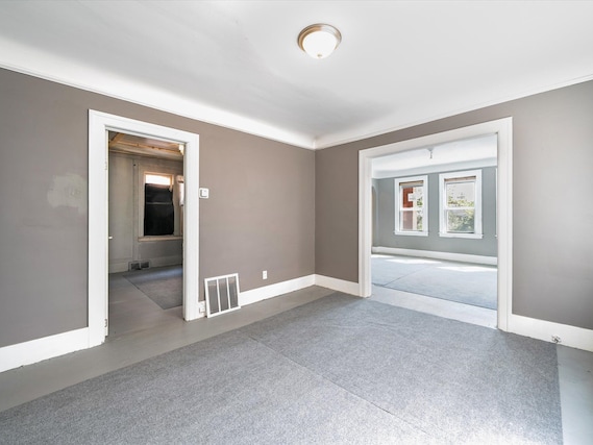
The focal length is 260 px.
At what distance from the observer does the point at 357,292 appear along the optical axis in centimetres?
389

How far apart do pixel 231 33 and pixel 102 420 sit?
2626 mm

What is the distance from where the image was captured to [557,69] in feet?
7.50

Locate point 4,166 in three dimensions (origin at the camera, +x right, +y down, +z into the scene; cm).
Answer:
(-228, -44, 205)

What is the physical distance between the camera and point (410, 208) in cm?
785

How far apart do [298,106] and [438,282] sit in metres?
3.82

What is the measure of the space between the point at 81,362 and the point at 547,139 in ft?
15.1

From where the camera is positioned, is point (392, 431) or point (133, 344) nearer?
point (392, 431)

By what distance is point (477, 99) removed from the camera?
2.79 m

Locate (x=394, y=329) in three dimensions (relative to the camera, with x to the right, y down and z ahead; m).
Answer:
(1.04, 1.14, 2.73)

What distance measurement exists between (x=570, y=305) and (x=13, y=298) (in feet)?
15.7

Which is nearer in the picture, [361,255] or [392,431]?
[392,431]

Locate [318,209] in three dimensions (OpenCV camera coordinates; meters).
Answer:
(0.39, -0.22, 4.50)

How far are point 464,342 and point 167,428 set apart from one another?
2.51 metres

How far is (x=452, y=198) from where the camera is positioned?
6963 millimetres

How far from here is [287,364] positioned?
210cm

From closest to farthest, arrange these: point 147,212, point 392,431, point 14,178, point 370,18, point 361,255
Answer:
point 392,431 < point 370,18 < point 14,178 < point 361,255 < point 147,212

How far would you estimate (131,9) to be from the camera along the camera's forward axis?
1674 mm

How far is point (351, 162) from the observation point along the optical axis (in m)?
3.99

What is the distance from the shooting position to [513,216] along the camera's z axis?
2621 mm

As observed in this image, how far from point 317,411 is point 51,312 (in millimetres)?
2351

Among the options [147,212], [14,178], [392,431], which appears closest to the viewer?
[392,431]
